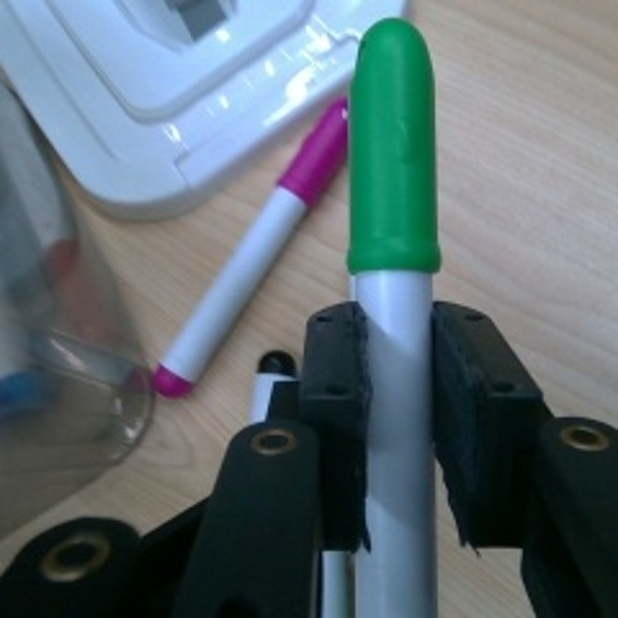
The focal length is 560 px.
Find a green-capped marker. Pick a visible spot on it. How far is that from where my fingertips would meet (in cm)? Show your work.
Where the fingertips would meet: pixel (391, 341), depth ≈ 11.2 cm
Green-capped marker: pixel (395, 168), depth ≈ 9.8 cm
Ahead = object depth - fingertip depth = 9.8 - 11.2 = -1.4 cm
Right of the fingertips ≈ 0.0 cm
Down from the fingertips ≈ -3.1 cm
Distance = sqrt(ahead^2 + right^2 + down^2) = sqrt((-1.4)^2 + 0.0^2 + (-3.1)^2) = 3.4 cm
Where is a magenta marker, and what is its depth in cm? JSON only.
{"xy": [253, 258], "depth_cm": 21.3}
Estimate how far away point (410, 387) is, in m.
0.094
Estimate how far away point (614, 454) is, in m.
0.067
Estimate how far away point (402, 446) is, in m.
0.093
